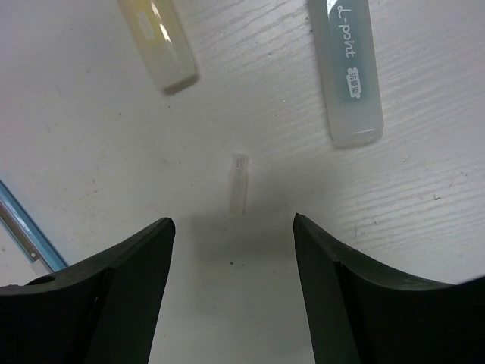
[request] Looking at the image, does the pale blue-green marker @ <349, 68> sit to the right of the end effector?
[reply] yes
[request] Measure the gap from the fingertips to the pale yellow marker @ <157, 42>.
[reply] about 9.5 centimetres
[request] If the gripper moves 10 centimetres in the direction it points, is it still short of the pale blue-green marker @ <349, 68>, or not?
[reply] no
